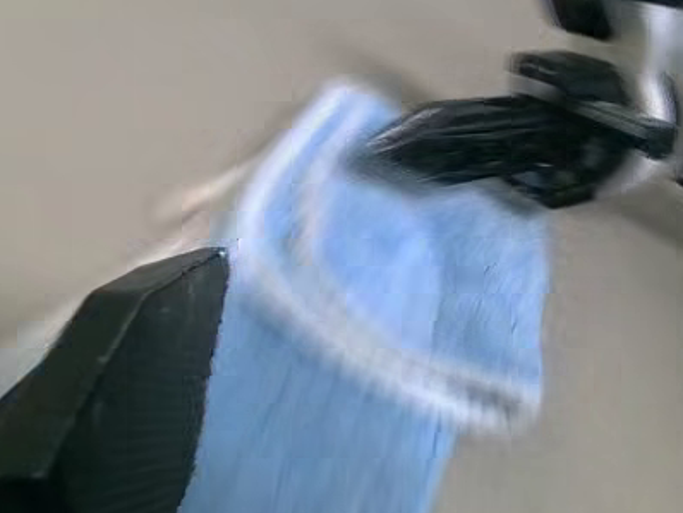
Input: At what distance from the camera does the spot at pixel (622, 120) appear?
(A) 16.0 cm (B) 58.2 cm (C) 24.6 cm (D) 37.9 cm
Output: (C)
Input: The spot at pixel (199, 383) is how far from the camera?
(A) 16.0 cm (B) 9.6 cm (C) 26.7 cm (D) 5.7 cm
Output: (B)
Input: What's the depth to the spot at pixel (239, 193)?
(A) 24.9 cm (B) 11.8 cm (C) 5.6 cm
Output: (A)
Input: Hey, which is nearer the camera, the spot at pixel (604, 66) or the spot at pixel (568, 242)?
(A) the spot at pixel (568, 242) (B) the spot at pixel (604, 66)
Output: (B)
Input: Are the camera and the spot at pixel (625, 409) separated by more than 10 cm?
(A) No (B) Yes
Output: (B)
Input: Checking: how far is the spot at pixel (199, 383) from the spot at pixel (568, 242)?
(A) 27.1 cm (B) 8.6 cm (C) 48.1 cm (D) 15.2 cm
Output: (A)
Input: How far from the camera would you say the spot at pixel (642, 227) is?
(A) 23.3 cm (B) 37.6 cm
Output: (B)
